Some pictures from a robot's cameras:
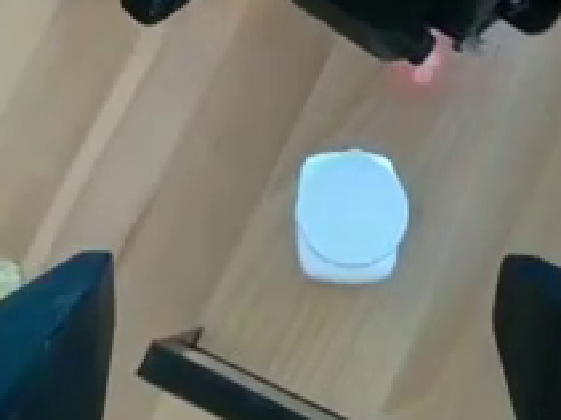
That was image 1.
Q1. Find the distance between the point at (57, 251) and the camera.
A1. 44.0cm

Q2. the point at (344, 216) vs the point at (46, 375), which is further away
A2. the point at (344, 216)

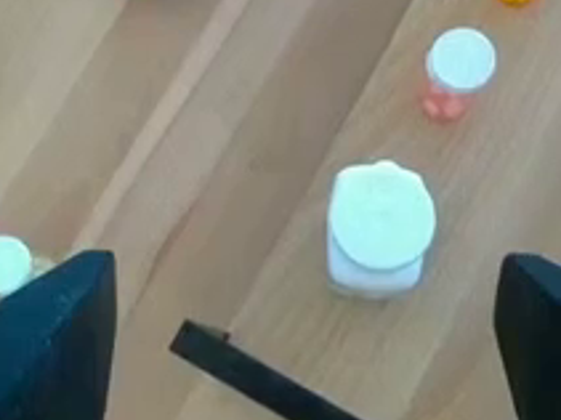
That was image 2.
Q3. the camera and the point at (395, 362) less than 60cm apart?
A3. yes

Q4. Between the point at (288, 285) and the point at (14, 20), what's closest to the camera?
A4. the point at (288, 285)

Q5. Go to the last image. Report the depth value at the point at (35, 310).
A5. 8.7cm

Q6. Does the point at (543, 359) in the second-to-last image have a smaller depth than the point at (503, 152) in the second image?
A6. yes

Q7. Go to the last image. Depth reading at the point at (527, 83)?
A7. 42.1cm

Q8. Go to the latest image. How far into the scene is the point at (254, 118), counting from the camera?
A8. 46.9cm

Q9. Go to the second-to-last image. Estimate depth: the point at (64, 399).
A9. 8.7cm

